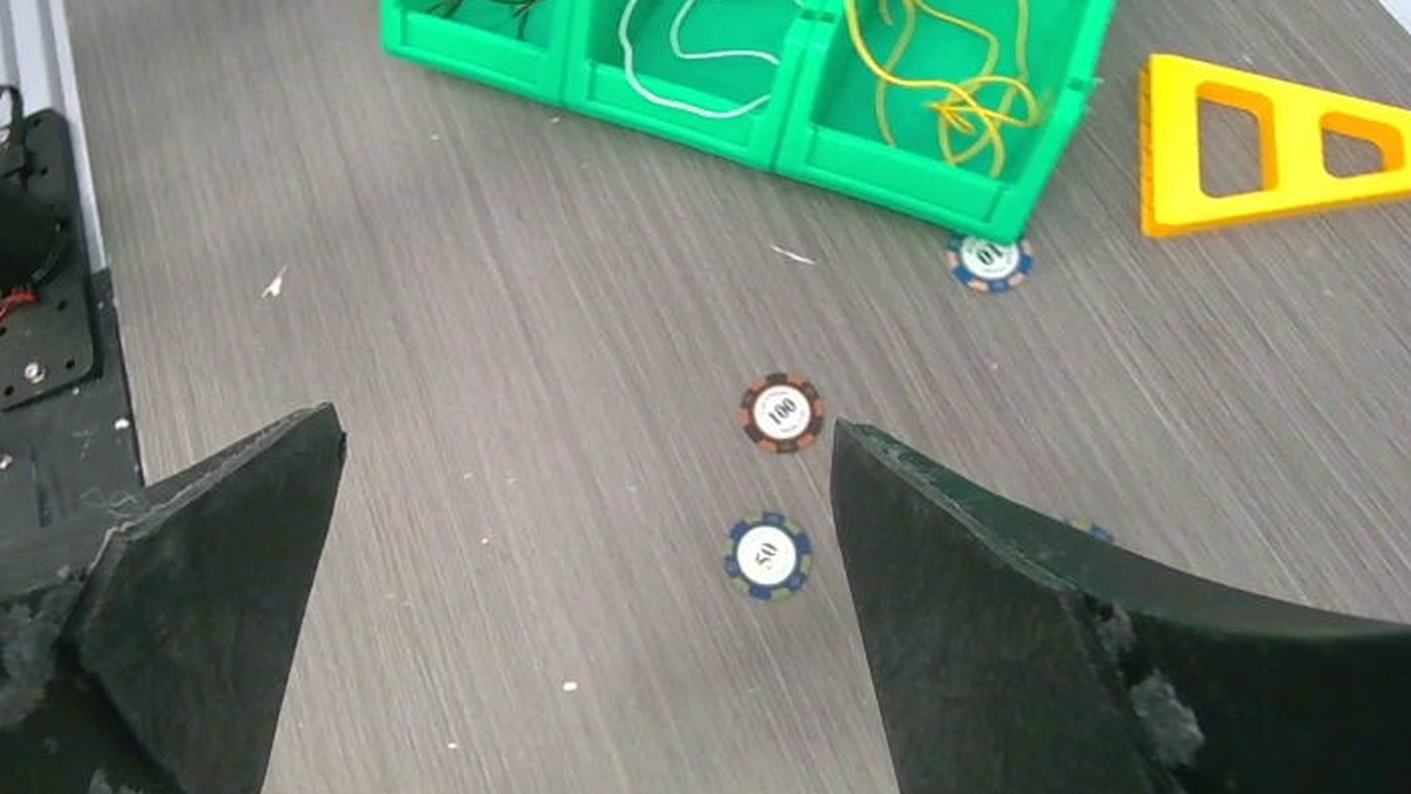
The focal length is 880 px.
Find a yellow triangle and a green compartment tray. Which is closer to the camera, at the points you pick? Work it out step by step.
Yellow triangle: pixel (1296, 112), depth ≈ 42.0 cm
Green compartment tray: pixel (691, 45), depth ≈ 50.5 cm
Depths: 42.0 < 50.5
Closer to the camera: yellow triangle
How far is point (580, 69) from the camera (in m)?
0.46
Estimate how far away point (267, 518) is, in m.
0.12
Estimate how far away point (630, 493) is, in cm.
43.3
